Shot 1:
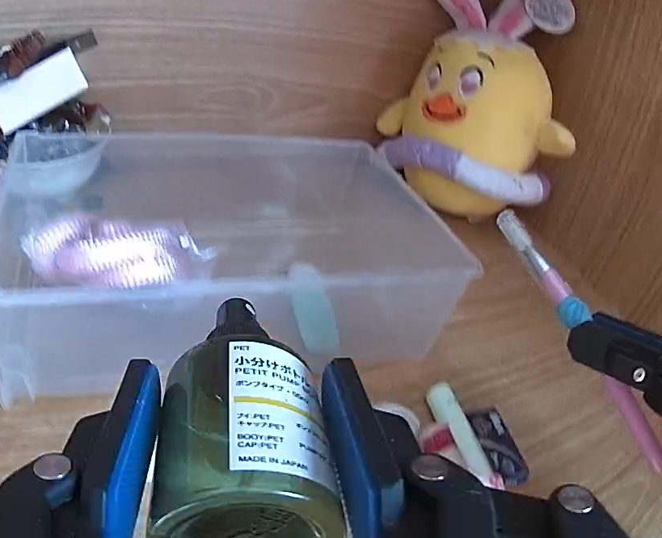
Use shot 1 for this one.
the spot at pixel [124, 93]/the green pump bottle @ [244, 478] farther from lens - the spot at pixel [124, 93]
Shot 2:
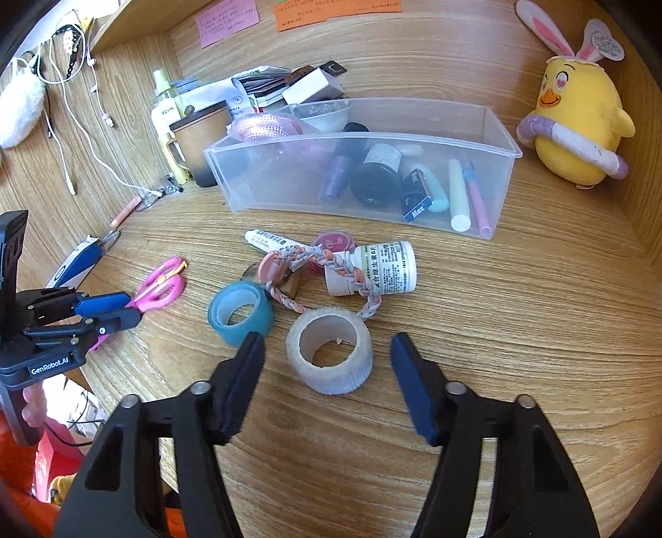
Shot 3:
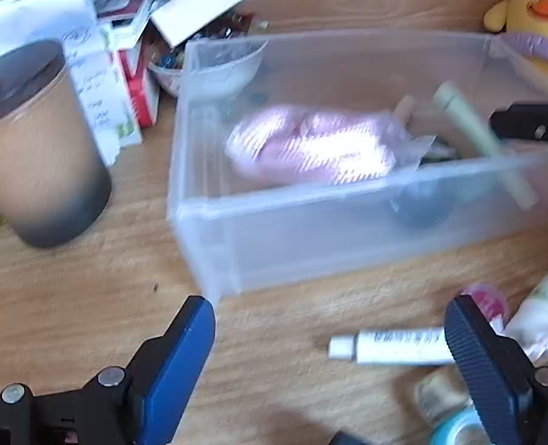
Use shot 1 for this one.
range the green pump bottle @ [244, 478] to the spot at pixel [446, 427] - 7.8 inches
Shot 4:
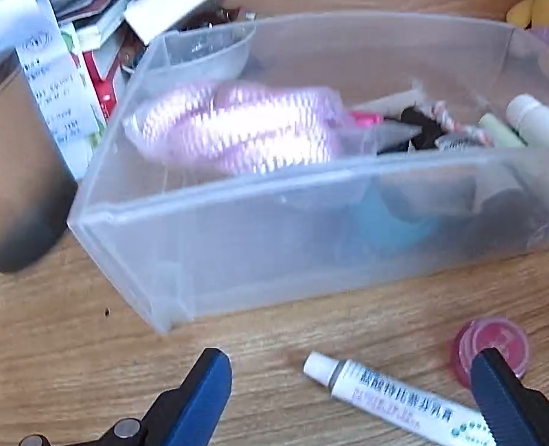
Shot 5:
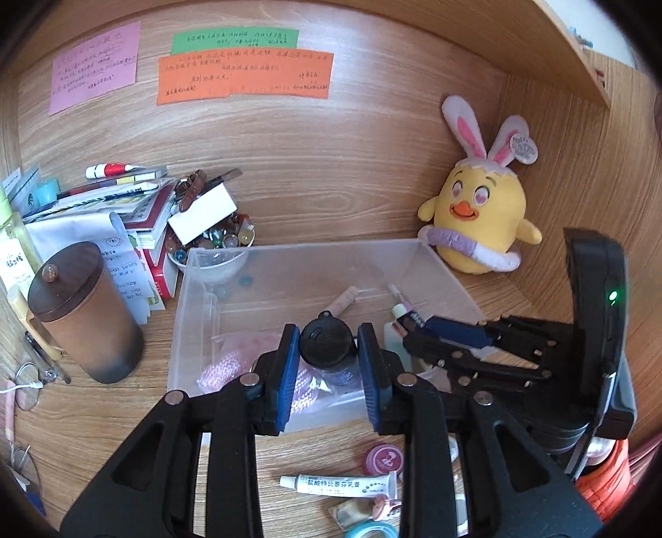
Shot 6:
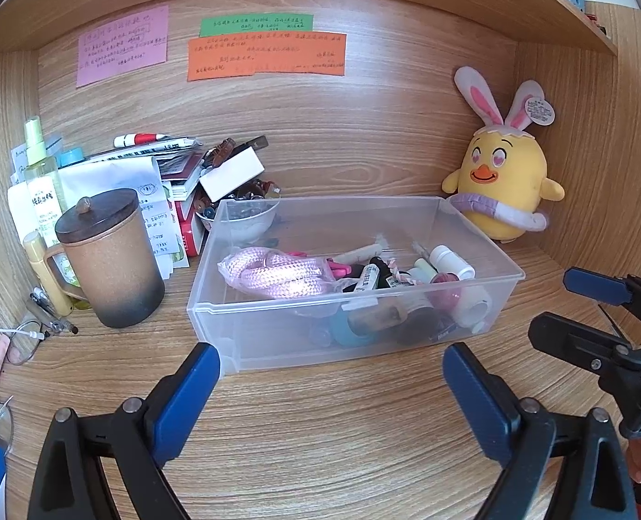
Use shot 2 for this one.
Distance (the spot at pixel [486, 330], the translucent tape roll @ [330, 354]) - 3.5 inches
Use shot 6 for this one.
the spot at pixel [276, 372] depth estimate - 8.1 inches
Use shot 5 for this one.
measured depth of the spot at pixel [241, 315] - 10.4 inches
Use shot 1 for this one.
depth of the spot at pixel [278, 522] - 3.3 inches
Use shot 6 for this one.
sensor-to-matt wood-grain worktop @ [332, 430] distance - 6.6 inches
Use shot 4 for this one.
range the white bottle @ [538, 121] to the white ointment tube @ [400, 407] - 7.2 inches
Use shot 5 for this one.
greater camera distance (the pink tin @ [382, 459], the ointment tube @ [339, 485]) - the pink tin
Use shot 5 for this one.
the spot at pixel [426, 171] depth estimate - 15.0 inches
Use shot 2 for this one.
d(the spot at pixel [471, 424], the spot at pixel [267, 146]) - 8.2 inches
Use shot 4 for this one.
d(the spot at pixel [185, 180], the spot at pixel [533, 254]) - 6.8 inches
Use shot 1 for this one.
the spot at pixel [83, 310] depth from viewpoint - 7.3 inches
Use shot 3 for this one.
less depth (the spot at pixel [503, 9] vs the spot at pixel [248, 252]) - the spot at pixel [248, 252]
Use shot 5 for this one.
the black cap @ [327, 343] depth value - 4.1 inches
